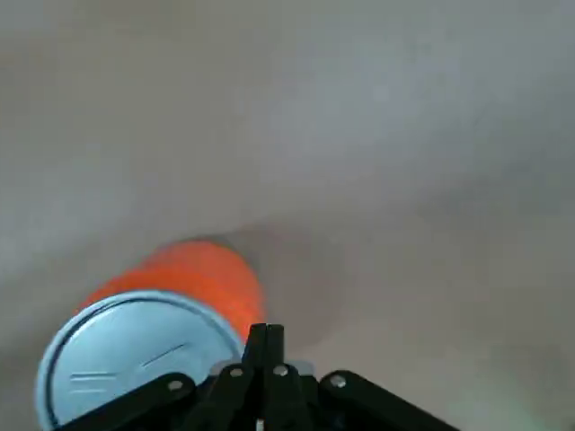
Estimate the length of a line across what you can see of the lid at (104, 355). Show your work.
Actual size ≈ 15.2 cm
Endpoints: (37, 376), (223, 318)
Apparent size = sqrt((223 - 37)^2 + (376 - 318)^2) = 195 px
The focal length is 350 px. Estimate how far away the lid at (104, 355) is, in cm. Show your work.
Distance = focal length * actual size / apparent size = 350 * 15.2 / 195 = 27.3 cm
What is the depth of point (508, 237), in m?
0.508
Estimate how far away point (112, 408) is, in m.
0.093
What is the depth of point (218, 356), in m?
0.277
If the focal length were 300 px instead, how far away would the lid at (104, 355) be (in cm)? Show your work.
Distance = focal length * actual size / apparent size = 300 * 15.2 / 195 = 23.4 cm
